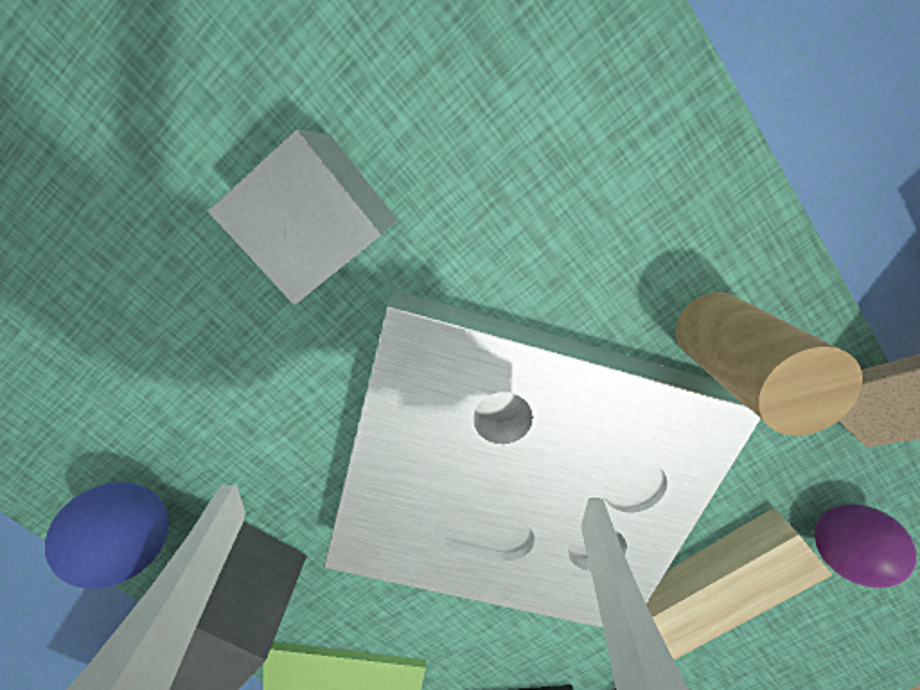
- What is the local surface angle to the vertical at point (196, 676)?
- 90°
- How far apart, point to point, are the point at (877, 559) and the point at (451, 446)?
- 18.4 centimetres
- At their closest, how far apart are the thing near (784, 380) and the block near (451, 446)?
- 0.7 centimetres
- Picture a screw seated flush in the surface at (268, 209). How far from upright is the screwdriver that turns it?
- 0°
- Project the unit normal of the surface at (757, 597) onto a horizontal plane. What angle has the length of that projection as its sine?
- 0°
